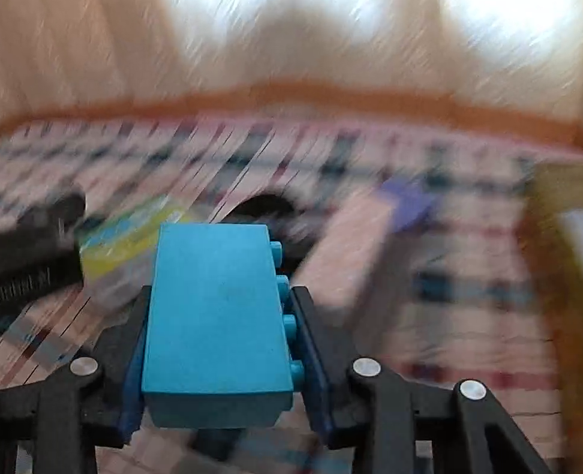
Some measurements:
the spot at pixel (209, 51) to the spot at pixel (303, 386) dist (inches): 13.4
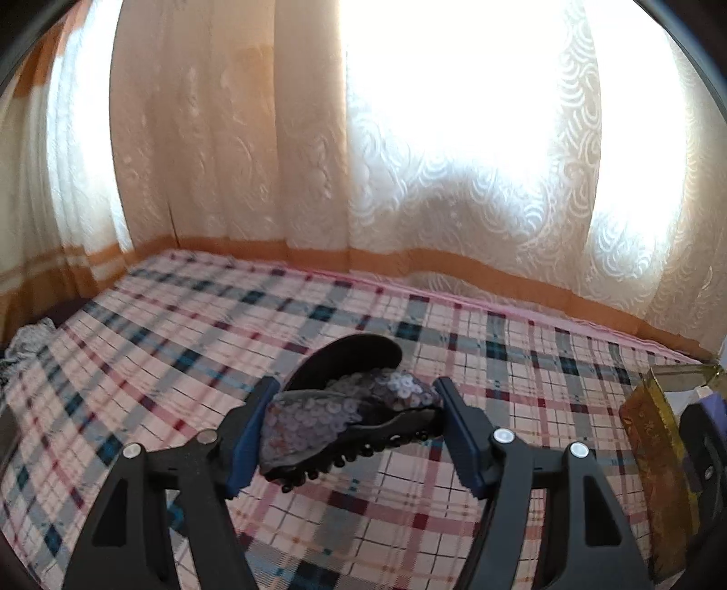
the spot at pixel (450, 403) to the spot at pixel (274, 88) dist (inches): 12.3
